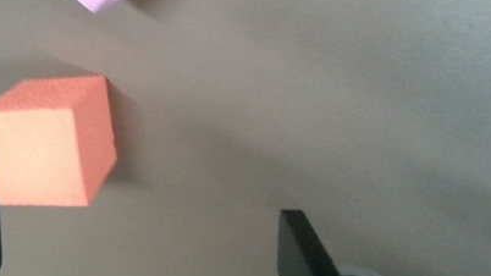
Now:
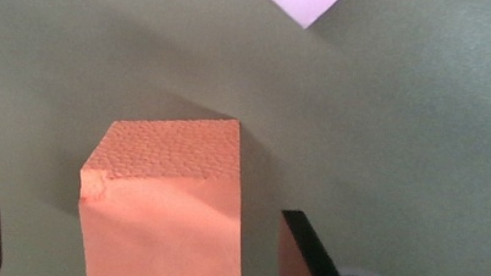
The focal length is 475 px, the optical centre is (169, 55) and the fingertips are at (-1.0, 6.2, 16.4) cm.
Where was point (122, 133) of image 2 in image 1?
[24, 87]
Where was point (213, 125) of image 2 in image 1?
[85, 79]
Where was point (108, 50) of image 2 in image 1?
[15, 32]
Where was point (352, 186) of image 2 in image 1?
[184, 116]
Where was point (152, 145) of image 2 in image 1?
[36, 92]
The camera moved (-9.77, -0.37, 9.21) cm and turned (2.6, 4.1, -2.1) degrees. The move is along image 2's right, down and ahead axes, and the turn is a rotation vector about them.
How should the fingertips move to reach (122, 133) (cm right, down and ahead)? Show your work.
In image 1: (24, 87)
Lens distortion: small
Without the rotation = (24, 87) rotated by (-2.6, -4.1, 2.1) degrees = (-16, 104)
Disparity in x = -16 - 122 = -138 px
Pixels from centre = -16 - 169 = -185 px
Depth = (focal length * move right - pixels from centre * move ahead) / disparity = (475 * (-9.77) - (-185) * 9.21) / (-138) = (-4640.75 - (-1703.85)) / (-138) = -2936.9 / (-138) = 21.3 cm
Right of the camera = (x - centre x) * depth / focal length = (122 - 169) * 21.3 / 475 = -2.1 cm
Down from the camera = (y - centre y) * depth / focal length = (133 - 55) * 21.3 / 475 = 3.5 cm
Offset = (right, down, depth) - fingertips = (-2.1, 3.5, 21.3) - (-1.0, 6.2, 16.4) = (-1.1, -2.7, 4.9) cm
If I closed now, would that point be between the fingertips? no
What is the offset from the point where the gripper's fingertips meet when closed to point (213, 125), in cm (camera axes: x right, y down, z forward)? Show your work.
In image 1: (85, 79)
Lens distortion: small
Without the rotation = (85, 79) rotated by (-2.6, -4.1, 2.1) degrees = (48, 97)
Disparity in x = 48 - 213 = -165 px
Pixels from centre = 48 - 169 = -121 px
Depth = (focal length * move right - pixels from centre * move ahead) / disparity = (475 * (-9.77) - (-121) * 9.21) / (-165) = (-4640.75 - (-1114.41)) / (-165) = -3526.34 / (-165) = 21.4 cm
Right of the camera = (x - centre x) * depth / focal length = (213 - 169) * 21.4 / 475 = 2.0 cm
Down from the camera = (y - centre y) * depth / focal length = (125 - 55) * 21.4 / 475 = 3.2 cm
Offset = (right, down, depth) - fingertips = (2.0, 3.2, 21.4) - (-1.0, 6.2, 16.4) = (3.0, -3.0, 5.0) cm
If I closed now, would that point be between the fingertips? no
